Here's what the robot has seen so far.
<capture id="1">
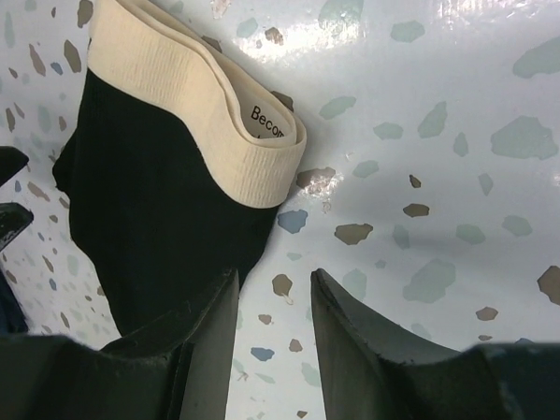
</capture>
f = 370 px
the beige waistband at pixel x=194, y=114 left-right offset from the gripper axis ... left 38 millimetres
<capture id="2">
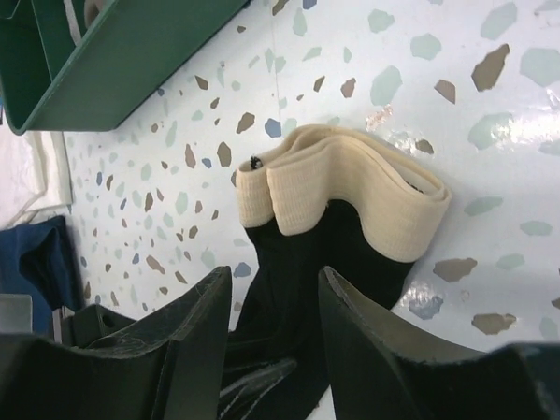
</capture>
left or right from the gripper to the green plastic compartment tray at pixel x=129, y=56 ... left
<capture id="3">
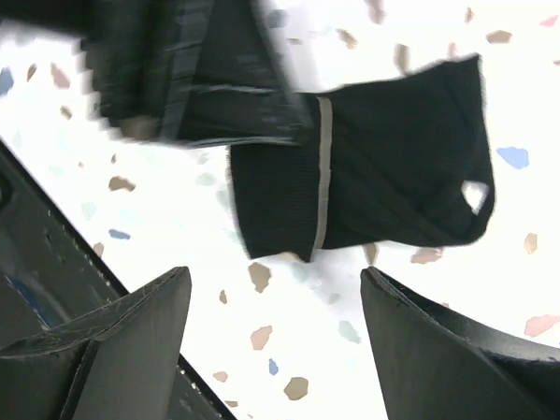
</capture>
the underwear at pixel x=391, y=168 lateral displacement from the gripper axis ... right 61 millimetres
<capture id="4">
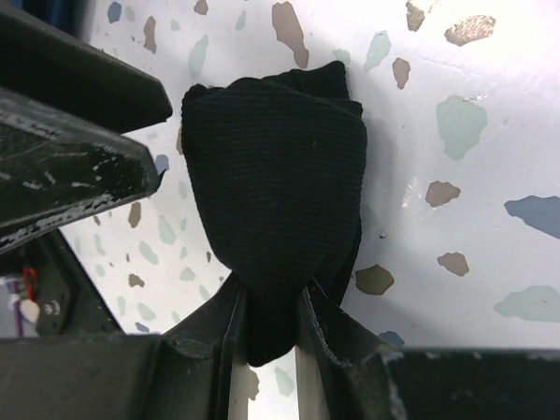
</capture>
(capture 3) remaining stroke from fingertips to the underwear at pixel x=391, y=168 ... 67 millimetres
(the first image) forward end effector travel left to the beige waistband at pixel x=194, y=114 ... 73 millimetres
